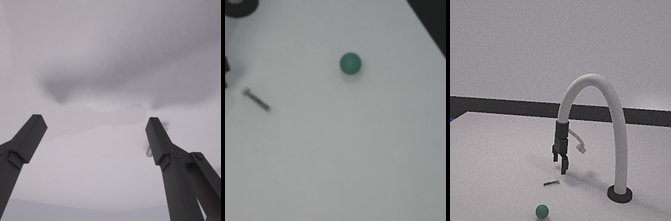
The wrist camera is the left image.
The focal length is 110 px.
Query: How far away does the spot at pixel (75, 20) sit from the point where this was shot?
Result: 7.7 centimetres
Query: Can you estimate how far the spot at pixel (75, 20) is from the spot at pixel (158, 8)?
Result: 5.4 centimetres
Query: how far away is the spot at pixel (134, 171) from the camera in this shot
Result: 24.7 centimetres
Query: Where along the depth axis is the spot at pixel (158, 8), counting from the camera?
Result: 7.0 centimetres
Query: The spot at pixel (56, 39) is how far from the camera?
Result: 8.4 centimetres
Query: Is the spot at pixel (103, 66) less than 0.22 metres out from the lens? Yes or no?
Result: yes
